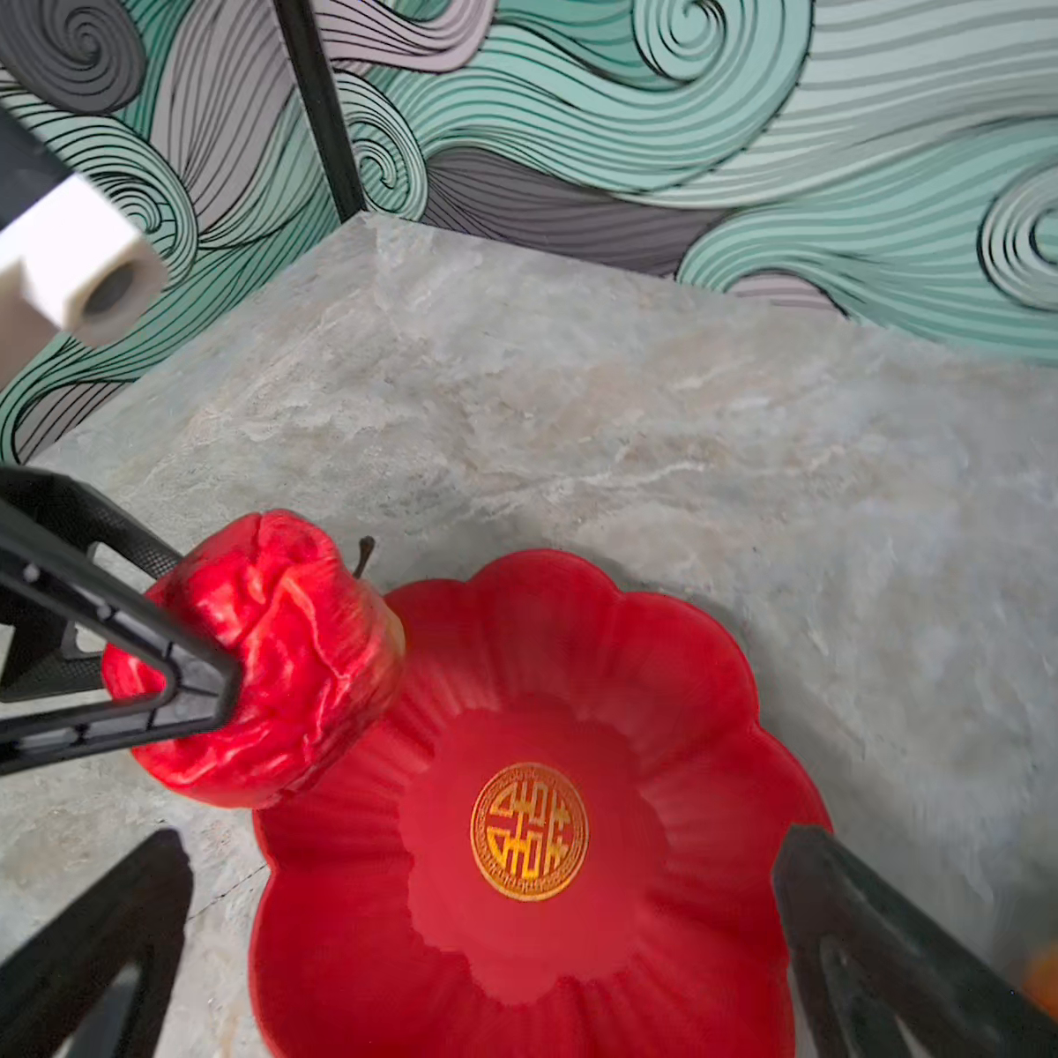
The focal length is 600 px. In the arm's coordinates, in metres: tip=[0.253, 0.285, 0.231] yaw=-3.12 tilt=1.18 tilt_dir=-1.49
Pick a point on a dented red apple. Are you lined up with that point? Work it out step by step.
Dented red apple: pixel (288, 659)
Going straight down, the gripper lands at: (546, 989)
Gap right in the picture ≈ -0.049 m
Gap up in the picture ≈ 0.049 m
Picture right, in the arm's axes = (cos(yaw), sin(yaw)) = (cos(-3.12), sin(-3.12)) = (-1.000, -0.022)
Picture up, in the arm's axes = (-sin(yaw), cos(yaw)) = (0.022, -1.000)
Move = gap right * picture right + gap up * picture up = -0.049 * (-1.000, -0.022) + 0.049 * (0.022, -1.000) = (0.050, -0.048) m
Goal = tip + move = (0.253, 0.285) + (0.050, -0.048) = (0.303, 0.237) m
Distance to move = sqrt(0.050^2 + (-0.048)^2) = 0.069 m
Lined up (within 0.02 m)? 0.069 >= 0.02, so no
